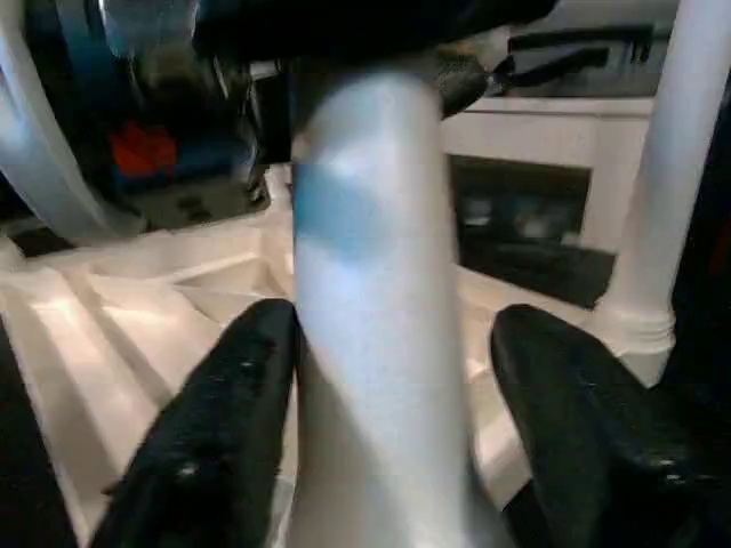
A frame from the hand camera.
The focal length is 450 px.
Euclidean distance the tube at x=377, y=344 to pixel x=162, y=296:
39 cm
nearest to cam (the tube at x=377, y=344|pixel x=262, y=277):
the tube at x=377, y=344
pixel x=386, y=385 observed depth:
8 cm
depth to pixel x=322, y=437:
9 cm
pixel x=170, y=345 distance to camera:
36 cm
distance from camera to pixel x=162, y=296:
43 cm
